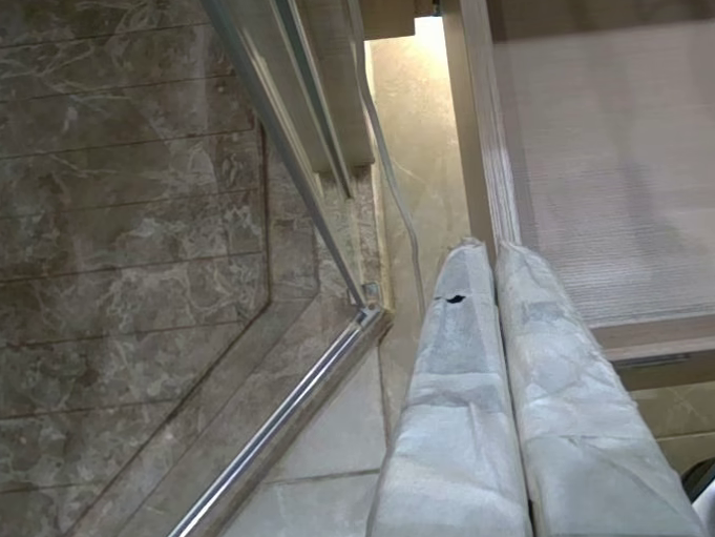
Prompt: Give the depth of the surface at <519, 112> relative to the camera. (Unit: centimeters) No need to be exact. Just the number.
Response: 55

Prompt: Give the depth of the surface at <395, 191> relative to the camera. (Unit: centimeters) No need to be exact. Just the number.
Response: 82

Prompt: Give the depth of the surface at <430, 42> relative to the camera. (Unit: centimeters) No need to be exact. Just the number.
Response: 87

